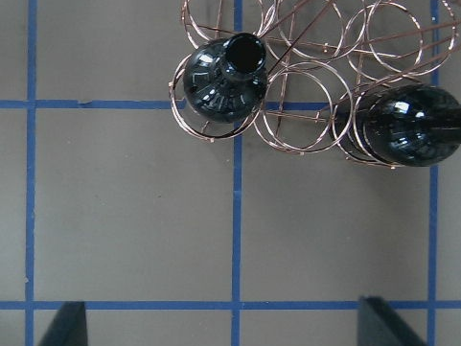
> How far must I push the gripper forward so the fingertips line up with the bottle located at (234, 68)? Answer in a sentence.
Projected onto the approach axis, the distance from the fingertips to the bottle located at (234, 68) comes to 0.123 m.
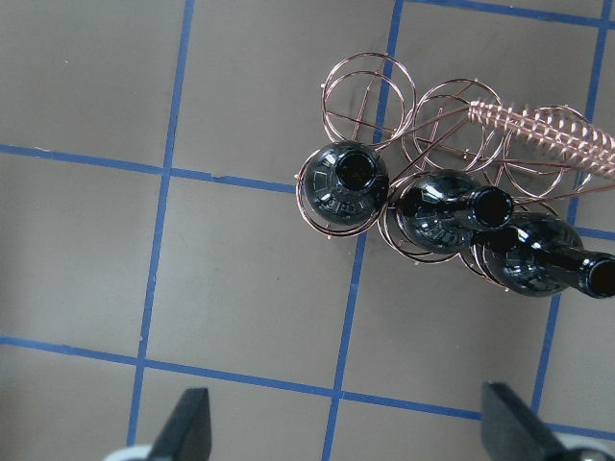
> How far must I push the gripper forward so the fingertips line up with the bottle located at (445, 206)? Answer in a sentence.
Projected onto the approach axis, the distance from the fingertips to the bottle located at (445, 206) comes to 0.177 m.
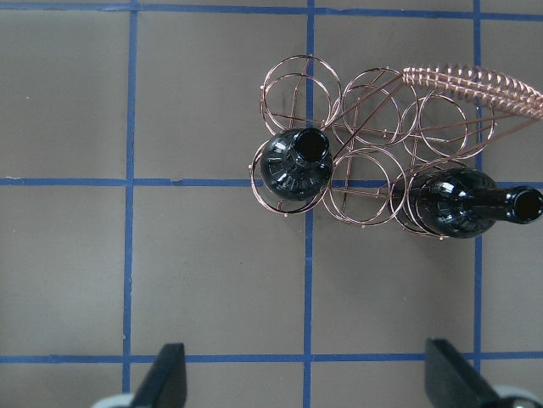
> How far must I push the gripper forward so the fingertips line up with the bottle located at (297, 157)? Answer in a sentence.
Projected onto the approach axis, the distance from the fingertips to the bottle located at (297, 157) comes to 0.134 m.
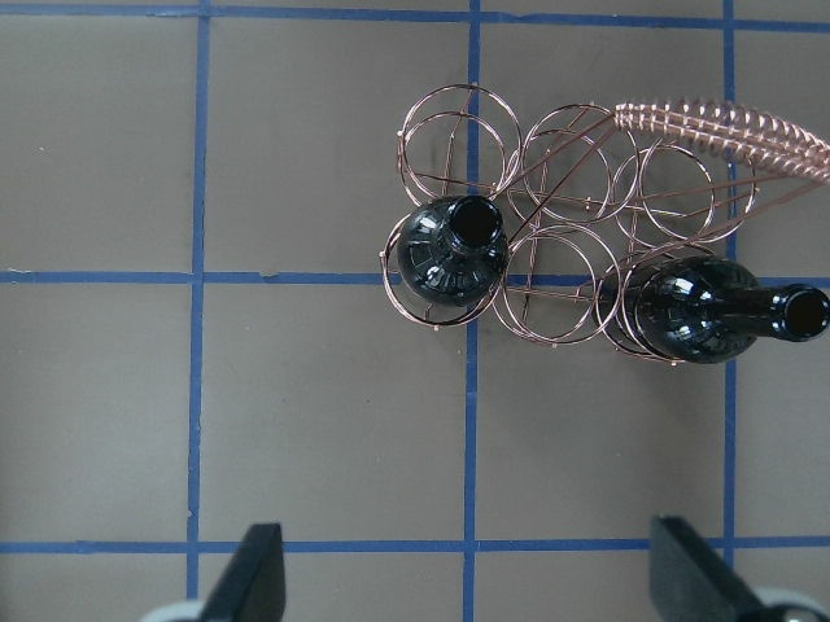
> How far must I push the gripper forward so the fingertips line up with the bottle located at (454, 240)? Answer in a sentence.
Projected onto the approach axis, the distance from the fingertips to the bottle located at (454, 240) comes to 0.134 m.
